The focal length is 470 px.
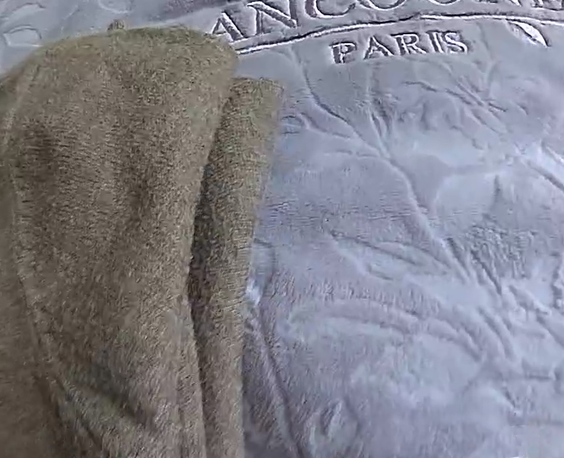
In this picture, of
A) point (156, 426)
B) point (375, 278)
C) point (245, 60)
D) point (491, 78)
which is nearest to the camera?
point (156, 426)

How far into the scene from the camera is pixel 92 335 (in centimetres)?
11.8

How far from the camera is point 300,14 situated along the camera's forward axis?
0.196m

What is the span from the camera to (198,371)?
4.89 inches

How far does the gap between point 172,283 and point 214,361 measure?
0.087 ft

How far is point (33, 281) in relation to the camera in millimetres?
132

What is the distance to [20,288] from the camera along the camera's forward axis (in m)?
0.135

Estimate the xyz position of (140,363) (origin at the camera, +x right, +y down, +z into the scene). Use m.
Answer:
(-0.037, 0.033, 0.113)

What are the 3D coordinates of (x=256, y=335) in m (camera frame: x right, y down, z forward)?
(-0.008, 0.032, 0.138)

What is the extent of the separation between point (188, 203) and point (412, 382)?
0.079 metres

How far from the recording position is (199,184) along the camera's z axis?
0.133m

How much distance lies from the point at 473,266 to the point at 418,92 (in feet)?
0.239

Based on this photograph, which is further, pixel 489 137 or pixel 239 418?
pixel 489 137

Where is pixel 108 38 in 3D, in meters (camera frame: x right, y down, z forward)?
(-0.068, -0.080, 0.169)

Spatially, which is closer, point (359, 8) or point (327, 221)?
point (327, 221)

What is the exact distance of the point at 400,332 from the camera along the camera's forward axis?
0.418 feet

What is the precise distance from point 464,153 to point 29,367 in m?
0.159

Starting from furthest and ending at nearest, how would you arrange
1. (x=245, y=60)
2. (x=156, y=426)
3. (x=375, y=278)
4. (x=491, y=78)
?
(x=245, y=60)
(x=491, y=78)
(x=375, y=278)
(x=156, y=426)

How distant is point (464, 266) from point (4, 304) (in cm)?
14.9

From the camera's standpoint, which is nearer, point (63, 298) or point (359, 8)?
point (63, 298)

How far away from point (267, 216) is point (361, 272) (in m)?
0.038

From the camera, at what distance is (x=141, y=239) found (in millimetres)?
121

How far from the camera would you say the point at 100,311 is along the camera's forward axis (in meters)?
0.119
